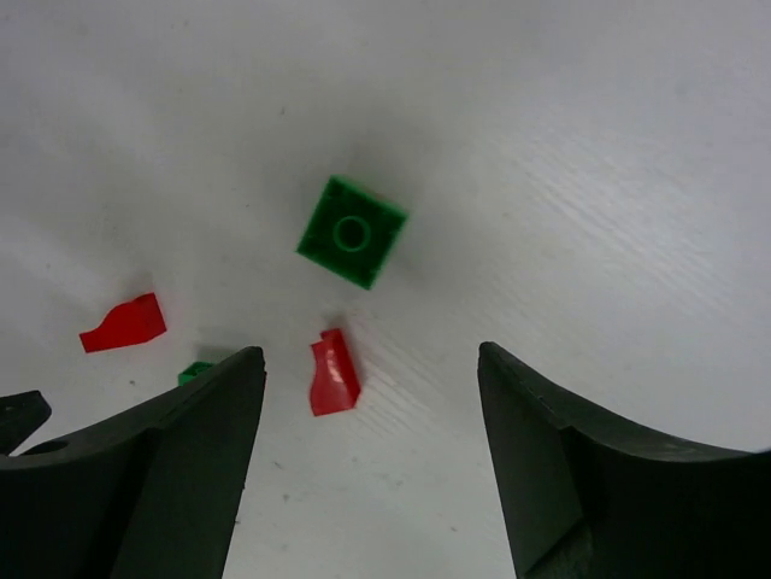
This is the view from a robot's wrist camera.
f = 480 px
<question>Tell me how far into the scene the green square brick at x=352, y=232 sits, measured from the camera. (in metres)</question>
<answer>Approx. 0.176 metres</answer>
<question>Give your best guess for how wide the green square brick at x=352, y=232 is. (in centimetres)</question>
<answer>Approx. 3.1 centimetres</answer>
